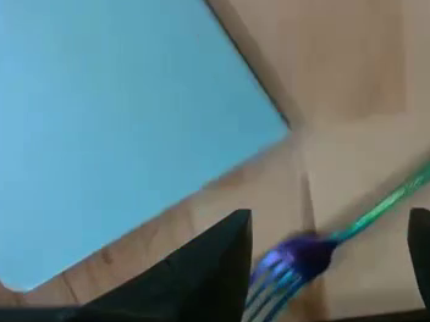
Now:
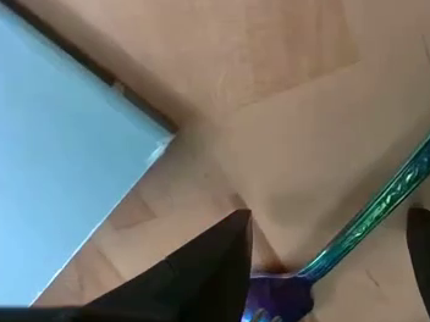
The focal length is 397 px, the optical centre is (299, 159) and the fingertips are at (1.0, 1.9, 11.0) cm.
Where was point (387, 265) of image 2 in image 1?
[389, 244]
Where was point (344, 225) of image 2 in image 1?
[364, 210]
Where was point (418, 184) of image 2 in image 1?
[420, 187]
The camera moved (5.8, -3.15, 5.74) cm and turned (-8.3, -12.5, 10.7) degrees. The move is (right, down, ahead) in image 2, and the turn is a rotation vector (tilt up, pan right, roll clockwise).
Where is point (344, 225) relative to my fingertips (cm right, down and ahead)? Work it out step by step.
Same point in image 1: (364, 210)
Lens distortion: small
Without the rotation = (364, 210) rotated by (8.3, 12.5, -10.7) degrees = (460, 132)
Disparity in x = 460 − 344 = 116 px
Pixels from centre = 460 − 299 = 161 px
Depth = (focal length × move right − pixels from centre × move ahead) / disparity = (397 × 5.8 − 161 × 5.74) / 116 = (2302.6 − 924.14) / 116 = 1378.46 / 116 = 11.9 cm
Right of the camera = (x − centre x) × depth / focal length = (344 − 299) × 11.9 / 397 = 1.3 cm
Down from the camera = (y − centre y) × depth / focal length = (225 − 159) × 11.9 / 397 = 2.0 cm
From the fingertips = (right, down, depth) − fingertips = (1.3, 2.0, 11.9) − (1.0, 1.9, 11.0) = (0.3, 0.1, 0.9) cm
Between the fingers? maybe
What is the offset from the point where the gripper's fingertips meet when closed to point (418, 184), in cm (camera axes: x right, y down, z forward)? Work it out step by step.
Same point in image 1: (420, 187)
Lens distortion: small
Without the rotation = (420, 187) rotated by (8.3, 12.5, -10.7) degrees = (522, 95)
Disparity in x = 522 − 418 = 104 px
Pixels from centre = 522 − 299 = 223 px
Depth = (focal length × move right − pixels from centre × move ahead) / disparity = (397 × 5.8 − 223 × 5.74) / 104 = (2302.6 − 1280.02) / 104 = 1022.58 / 104 = 9.8 cm
Right of the camera = (x − centre x) × depth / focal length = (418 − 299) × 9.8 / 397 = 2.9 cm
Down from the camera = (y − centre y) × depth / focal length = (184 − 159) × 9.8 / 397 = 0.6 cm
From the fingertips = (right, down, depth) − fingertips = (2.9, 0.6, 9.8) − (1.0, 1.9, 11.0) = (1.9, -1.3, -1.2) cm
Between the fingers? maybe
